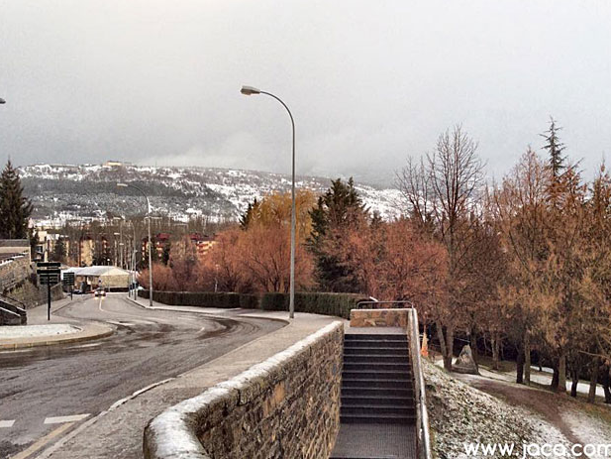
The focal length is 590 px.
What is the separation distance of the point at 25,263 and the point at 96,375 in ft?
131

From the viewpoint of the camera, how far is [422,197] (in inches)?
1511

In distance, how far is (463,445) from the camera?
1792 cm

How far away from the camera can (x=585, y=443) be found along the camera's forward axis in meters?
22.1

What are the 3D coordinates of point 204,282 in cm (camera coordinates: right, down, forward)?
(-1106, 575, 6493)

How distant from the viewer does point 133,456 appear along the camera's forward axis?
5.45 metres

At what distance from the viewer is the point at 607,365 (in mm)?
29286

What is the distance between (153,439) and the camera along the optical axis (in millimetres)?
4181

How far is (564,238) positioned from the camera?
28183mm

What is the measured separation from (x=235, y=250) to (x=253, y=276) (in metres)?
8.26

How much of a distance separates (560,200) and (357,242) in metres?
13.0

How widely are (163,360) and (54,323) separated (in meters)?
13.9

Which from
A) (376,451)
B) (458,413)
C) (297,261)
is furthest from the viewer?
(297,261)

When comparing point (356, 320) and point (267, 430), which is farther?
point (356, 320)

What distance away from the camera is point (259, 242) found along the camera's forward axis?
148ft

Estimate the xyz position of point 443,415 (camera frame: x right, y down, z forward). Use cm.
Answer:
(441, 596, 1896)

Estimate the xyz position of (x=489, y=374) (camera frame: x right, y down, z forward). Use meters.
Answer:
(11.90, 9.34, 38.24)

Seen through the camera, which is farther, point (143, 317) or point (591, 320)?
point (143, 317)

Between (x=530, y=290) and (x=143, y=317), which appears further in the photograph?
(x=143, y=317)

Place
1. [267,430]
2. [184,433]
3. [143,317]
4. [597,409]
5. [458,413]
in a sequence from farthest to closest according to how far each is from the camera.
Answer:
[143,317] > [597,409] > [458,413] > [267,430] > [184,433]

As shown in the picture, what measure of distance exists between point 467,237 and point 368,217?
72.9 feet

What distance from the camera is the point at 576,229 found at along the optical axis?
27.9 meters

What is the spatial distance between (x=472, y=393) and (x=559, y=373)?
37.5 ft
